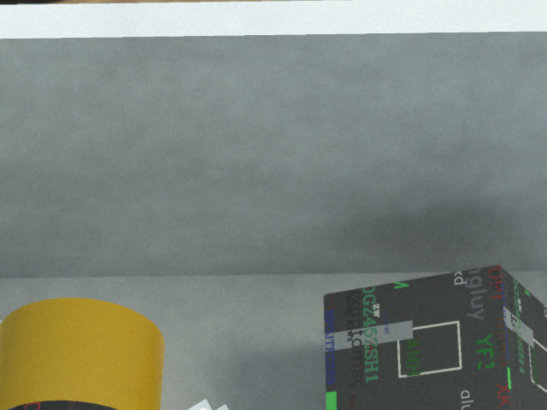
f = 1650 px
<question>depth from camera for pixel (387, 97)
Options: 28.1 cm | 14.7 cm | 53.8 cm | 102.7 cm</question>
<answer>53.8 cm</answer>
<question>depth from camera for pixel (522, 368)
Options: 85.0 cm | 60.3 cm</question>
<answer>60.3 cm</answer>
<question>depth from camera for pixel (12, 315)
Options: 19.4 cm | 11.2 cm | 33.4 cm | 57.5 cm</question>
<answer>57.5 cm</answer>
